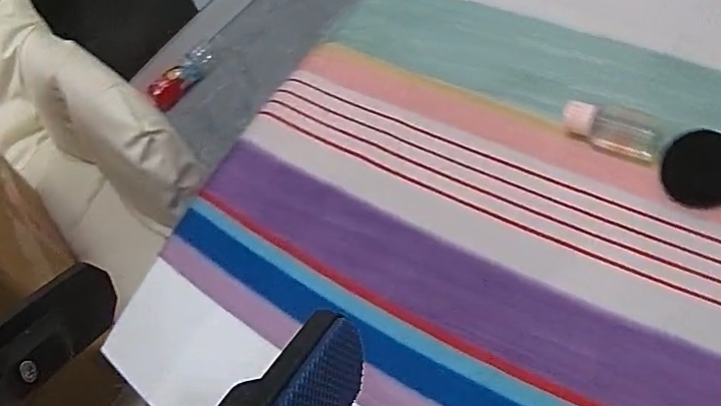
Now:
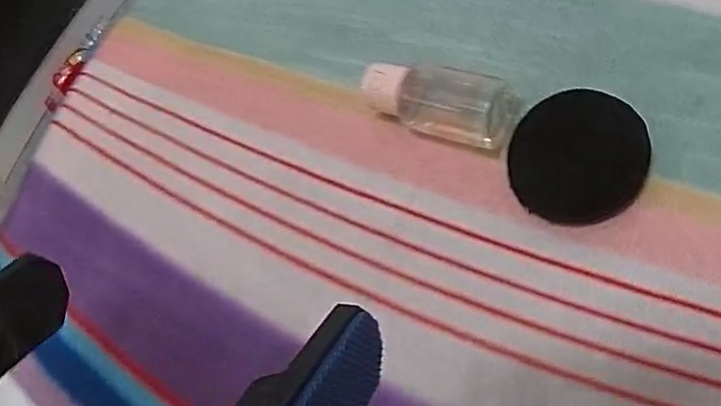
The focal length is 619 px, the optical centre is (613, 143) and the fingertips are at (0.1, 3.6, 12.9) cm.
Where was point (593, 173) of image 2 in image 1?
[710, 179]
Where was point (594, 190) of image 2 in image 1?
[711, 190]
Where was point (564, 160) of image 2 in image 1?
[692, 171]
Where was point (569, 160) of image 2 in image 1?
[695, 171]
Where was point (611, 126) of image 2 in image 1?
out of view
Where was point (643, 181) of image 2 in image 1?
out of view
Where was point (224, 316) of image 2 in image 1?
[453, 257]
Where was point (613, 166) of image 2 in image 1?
out of view
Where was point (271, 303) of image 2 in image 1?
[494, 249]
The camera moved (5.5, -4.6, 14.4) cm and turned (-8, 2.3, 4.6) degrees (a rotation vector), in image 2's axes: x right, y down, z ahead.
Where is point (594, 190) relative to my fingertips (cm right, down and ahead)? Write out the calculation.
In image 1: (711, 190)
Lens distortion: small
Corrected for the turn = (711, 190) rotated by (8, -2.3, -4.6) degrees = (686, 97)
Disparity in y = 97 - 190 = -93 px
Pixels from centre = 97 - 143 = -46 px
Depth = (focal length * move down - pixels from centre * move ahead) / disparity = (619 * (-4.6) - (-46) * 14.4) / (-93) = (-2847.4 - (-662.4)) / (-93) = -2185 / (-93) = 23.5 cm
Right of the camera = (x - centre x) * depth / focal length = (594 - 613) * 23.5 / 619 = -0.7 cm
Down from the camera = (y - centre y) * depth / focal length = (190 - 143) * 23.5 / 619 = 1.8 cm
From the fingertips = (right, down, depth) - fingertips = (-0.7, 1.8, 23.5) - (0.1, 3.6, 12.9) = (-0.8, -1.8, 10.6) cm
Between the fingers? no
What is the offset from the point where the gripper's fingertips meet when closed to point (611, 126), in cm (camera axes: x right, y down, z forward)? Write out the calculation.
In image 1: out of view, so can't triangulate
Estimated depth ~ 23.6 cm
Right of the camera = (x - centre x) * depth / focal length = (611 - 613) * 23.6 / 619 = -0.1 cm
Down from the camera = (y - centre y) * depth / focal length = (126 - 143) * 23.6 / 619 = -0.6 cm
From the fingertips = (right, down, depth) - fingertips = (-0.1, -0.6, 23.6) - (0.1, 3.6, 12.9) = (-0.2, -4.2, 10.7) cm
Between the fingers? no
